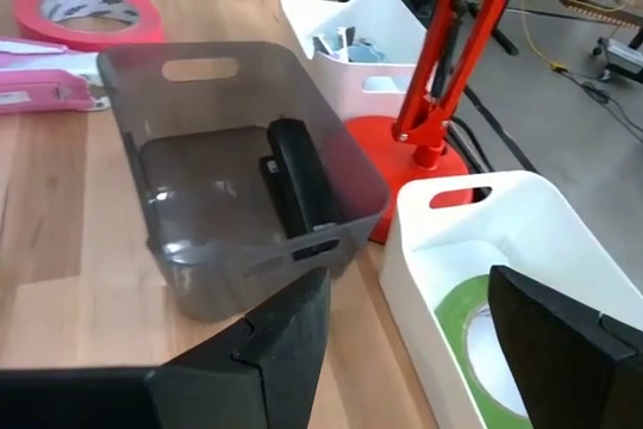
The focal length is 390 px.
In the gripper's own frame, what is the left/right and up/down move toward the grey bin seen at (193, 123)? Measure in cm. 17.3 to the left; 1.3 up
How far must you still advance to be level with the green roll seen at (462, 305)? Measure in cm. Number only. 13.2
Give the along-axis distance from the fingertip plane to the pink stapler. Measure in cm. Number only. 21.7
Based on the wrist camera, what up or down move of the end effector aligns it with the pink stapler? Measure in cm. 5.3 up
gripper to the green roll seen at (462, 305): go left or go right? right
Approach-axis distance from fingertips to the grey bin, please. Measure in cm. Number only. 24.4
Does reaching the pink stapler mean moving the hand left or right? left
